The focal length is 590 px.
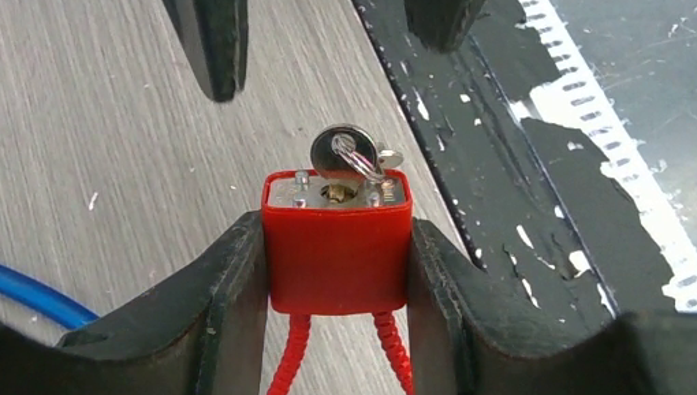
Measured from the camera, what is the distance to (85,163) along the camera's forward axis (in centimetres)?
30.5

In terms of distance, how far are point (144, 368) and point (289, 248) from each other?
0.076 meters

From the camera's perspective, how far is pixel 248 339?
112 millimetres

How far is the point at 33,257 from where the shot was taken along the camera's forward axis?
286mm

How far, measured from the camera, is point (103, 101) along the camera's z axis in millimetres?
317

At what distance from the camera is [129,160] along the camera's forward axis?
30.9 centimetres

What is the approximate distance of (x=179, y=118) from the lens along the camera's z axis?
32.1 centimetres

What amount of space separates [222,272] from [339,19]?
28.4 centimetres

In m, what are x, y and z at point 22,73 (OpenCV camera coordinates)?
(-0.178, -0.068, 0.314)

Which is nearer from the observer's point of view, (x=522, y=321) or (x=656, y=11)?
(x=522, y=321)

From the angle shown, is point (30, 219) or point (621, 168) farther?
point (621, 168)

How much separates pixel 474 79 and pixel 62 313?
25.9 centimetres

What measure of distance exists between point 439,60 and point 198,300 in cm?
29.9

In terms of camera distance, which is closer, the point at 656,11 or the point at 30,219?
the point at 30,219

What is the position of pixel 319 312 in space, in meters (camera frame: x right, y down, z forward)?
(-0.007, 0.027, 0.140)

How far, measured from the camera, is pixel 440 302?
0.301 ft

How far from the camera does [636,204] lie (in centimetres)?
34.9

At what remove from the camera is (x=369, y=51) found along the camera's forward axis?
0.356m

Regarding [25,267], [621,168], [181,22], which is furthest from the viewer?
[621,168]

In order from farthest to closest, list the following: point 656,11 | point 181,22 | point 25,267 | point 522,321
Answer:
point 656,11, point 25,267, point 181,22, point 522,321

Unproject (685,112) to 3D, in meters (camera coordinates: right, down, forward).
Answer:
(0.217, -0.055, 0.377)

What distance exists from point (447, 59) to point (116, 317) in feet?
1.021

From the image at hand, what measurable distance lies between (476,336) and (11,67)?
32.4 cm
